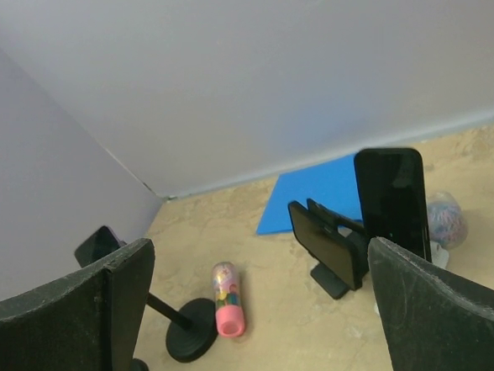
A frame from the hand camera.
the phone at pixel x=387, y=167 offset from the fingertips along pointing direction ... 19.3 cm
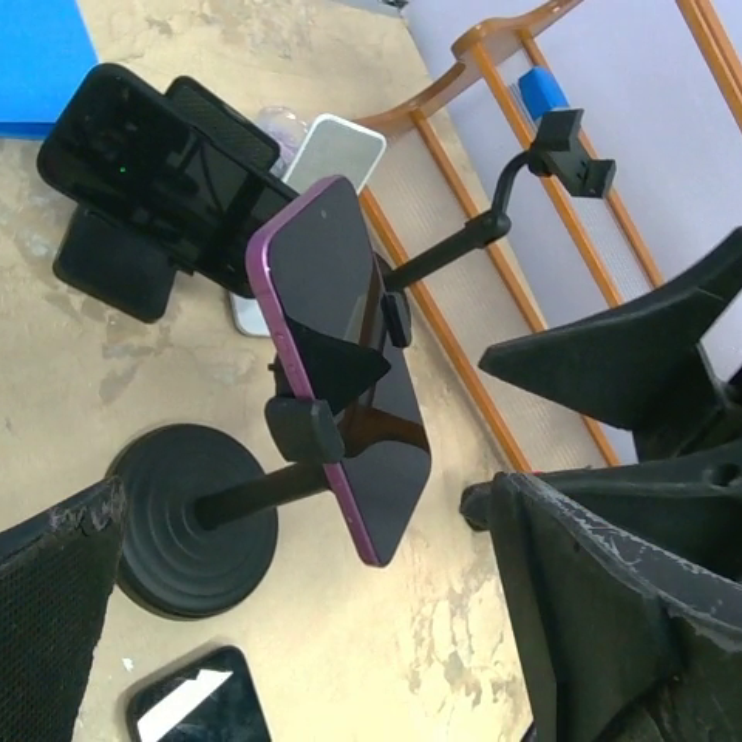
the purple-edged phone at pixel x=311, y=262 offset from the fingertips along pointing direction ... 9.6 cm
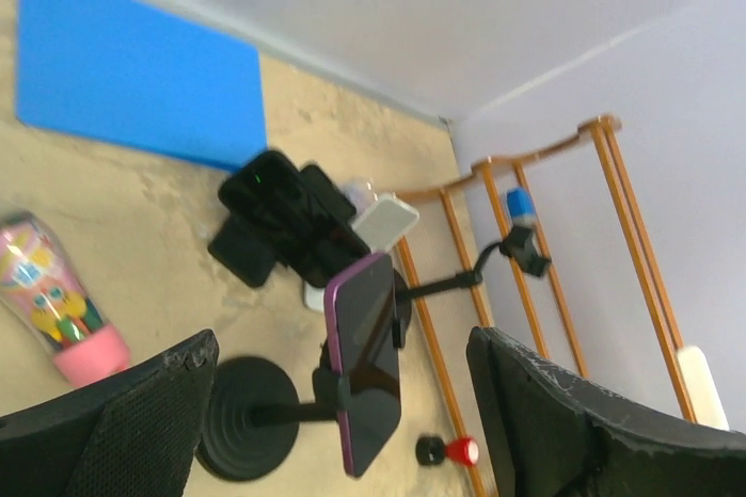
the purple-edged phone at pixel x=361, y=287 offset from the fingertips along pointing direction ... 9.4 cm
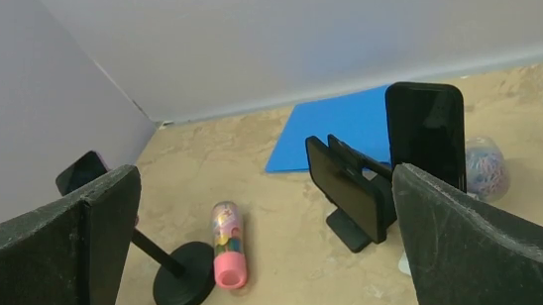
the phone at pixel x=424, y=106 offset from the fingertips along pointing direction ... 18.6 cm
